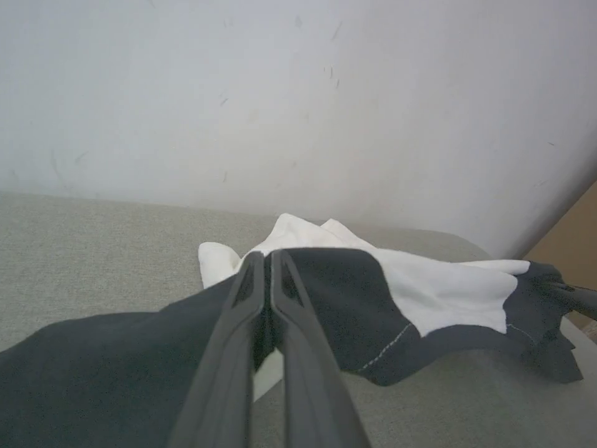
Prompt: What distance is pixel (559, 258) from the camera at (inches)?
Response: 36.9in.

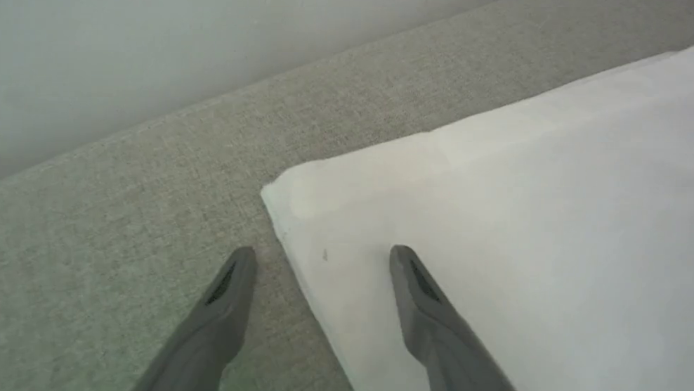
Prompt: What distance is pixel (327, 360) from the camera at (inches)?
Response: 4.0in.

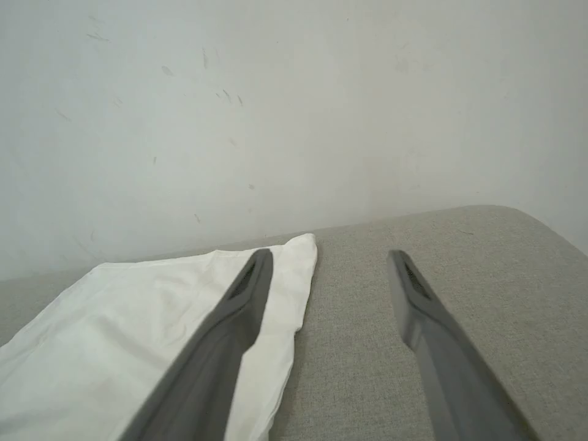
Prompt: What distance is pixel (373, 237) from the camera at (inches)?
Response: 16.6in.

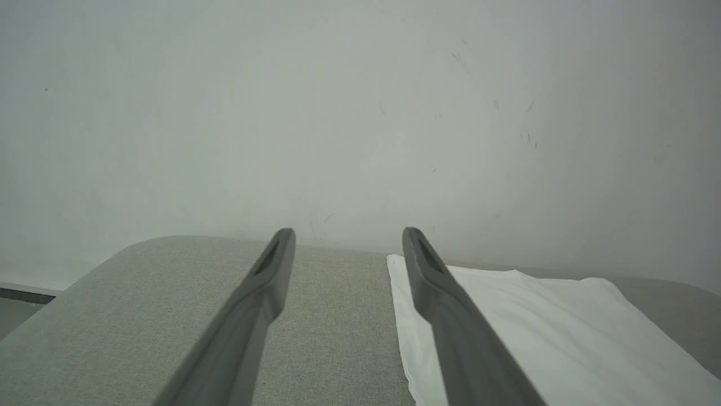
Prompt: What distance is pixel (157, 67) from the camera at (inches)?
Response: 19.0in.

